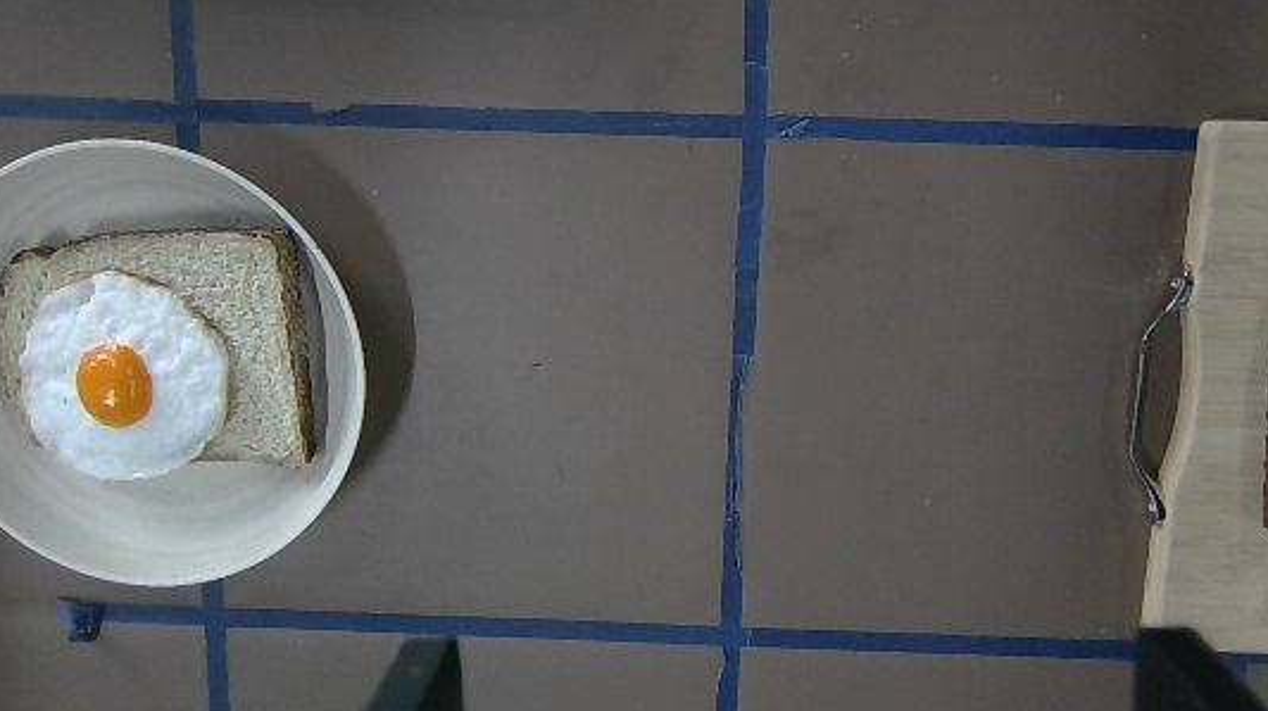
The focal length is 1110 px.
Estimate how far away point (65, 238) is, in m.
0.484
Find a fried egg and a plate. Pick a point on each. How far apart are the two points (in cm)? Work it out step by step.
Fried egg: pixel (124, 367), depth ≈ 46.6 cm
Plate: pixel (198, 521), depth ≈ 50.3 cm
Difference across the image ≈ 7.5 cm
Depth difference = 50.3 − 46.6 = 3.7 cm
Total distance = √(difference across the image² + depth difference²) = √(7.5² + 3.7²) = 8.4 cm
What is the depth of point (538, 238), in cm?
48.3
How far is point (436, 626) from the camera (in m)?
0.519
